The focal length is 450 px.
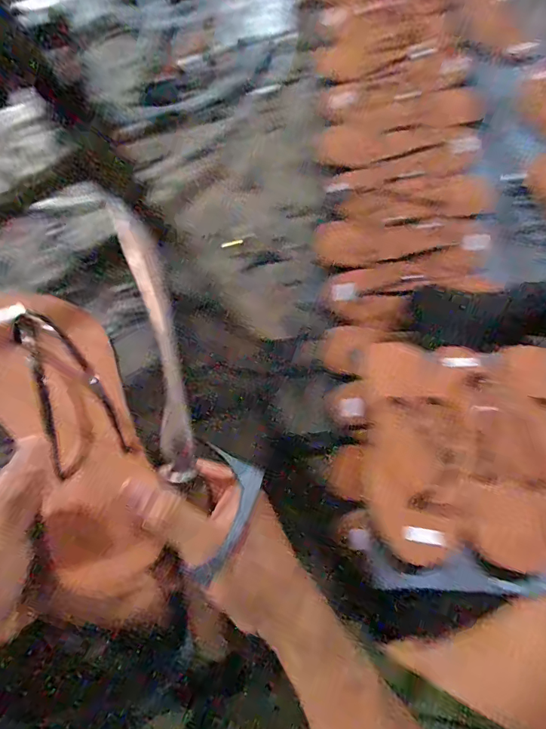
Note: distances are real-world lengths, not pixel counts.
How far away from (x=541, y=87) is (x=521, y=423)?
2.030ft

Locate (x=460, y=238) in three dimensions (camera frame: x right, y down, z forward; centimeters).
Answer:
(28.0, -18.9, 67.1)

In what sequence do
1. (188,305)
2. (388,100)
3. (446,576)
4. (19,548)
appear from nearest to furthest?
(19,548) → (446,576) → (188,305) → (388,100)

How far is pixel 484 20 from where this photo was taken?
765mm

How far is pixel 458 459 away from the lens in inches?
16.97

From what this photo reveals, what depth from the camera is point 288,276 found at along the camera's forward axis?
66.9cm

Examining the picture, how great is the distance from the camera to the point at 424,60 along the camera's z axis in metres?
0.748

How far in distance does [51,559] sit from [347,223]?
1.882 feet

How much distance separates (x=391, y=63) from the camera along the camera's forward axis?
0.751 meters

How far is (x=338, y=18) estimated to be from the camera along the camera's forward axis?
2.521ft

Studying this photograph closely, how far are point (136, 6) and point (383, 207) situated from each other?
0.534m

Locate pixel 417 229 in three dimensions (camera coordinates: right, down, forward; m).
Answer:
(0.216, -0.203, 0.673)

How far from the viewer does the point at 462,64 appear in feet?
2.457

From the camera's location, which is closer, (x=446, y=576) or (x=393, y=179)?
(x=446, y=576)

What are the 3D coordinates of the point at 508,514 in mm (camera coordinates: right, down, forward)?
(215, 137, 411)

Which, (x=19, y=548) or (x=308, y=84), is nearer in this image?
(x=19, y=548)

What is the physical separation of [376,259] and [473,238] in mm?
152

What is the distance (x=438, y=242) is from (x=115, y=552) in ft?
1.953

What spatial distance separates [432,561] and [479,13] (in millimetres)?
876

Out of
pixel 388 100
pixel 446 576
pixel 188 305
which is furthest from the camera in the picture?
pixel 388 100

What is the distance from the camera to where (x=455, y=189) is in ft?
2.268

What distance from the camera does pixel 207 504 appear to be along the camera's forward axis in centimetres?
29.5

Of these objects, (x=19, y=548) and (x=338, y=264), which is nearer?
(x=19, y=548)
